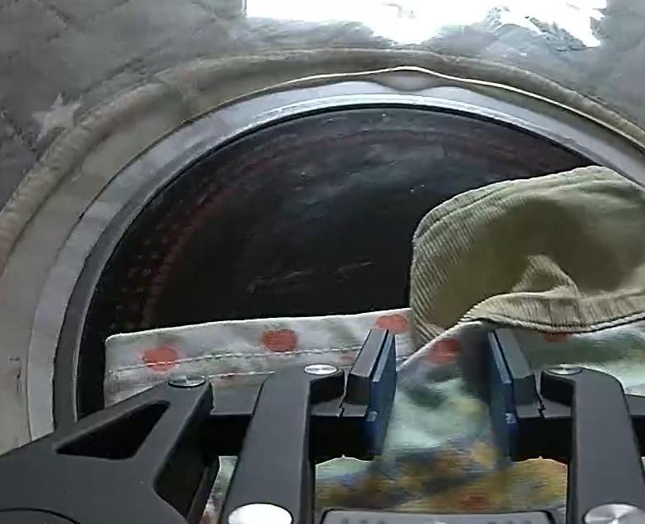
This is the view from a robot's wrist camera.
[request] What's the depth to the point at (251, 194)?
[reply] 8.6 in
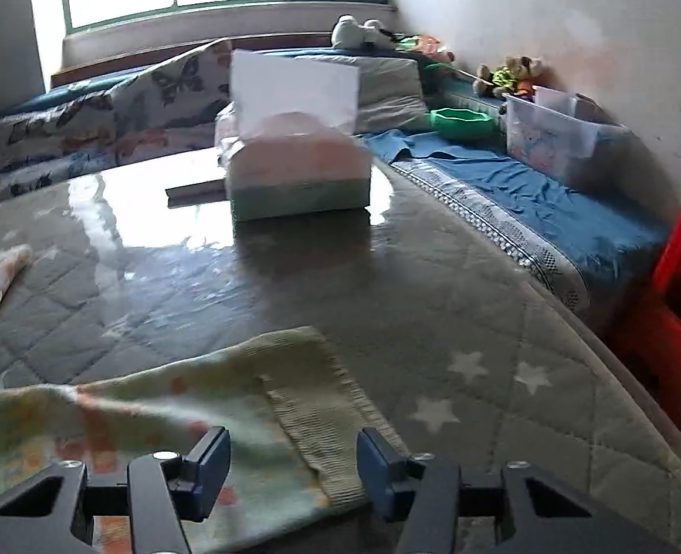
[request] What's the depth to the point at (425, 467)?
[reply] 3.5 in
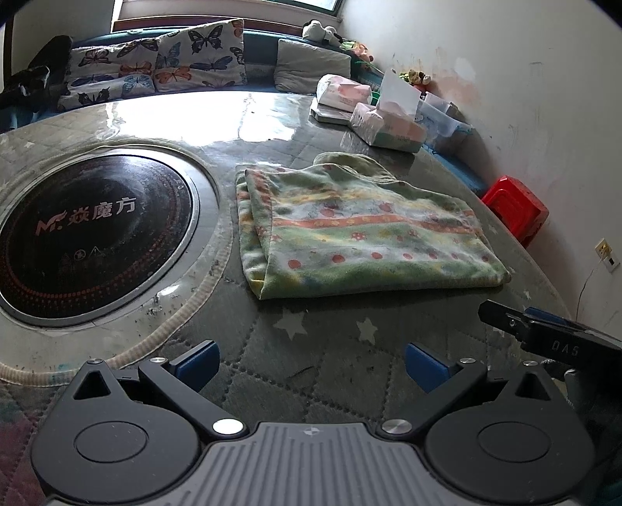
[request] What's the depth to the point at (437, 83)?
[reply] 61.4 in
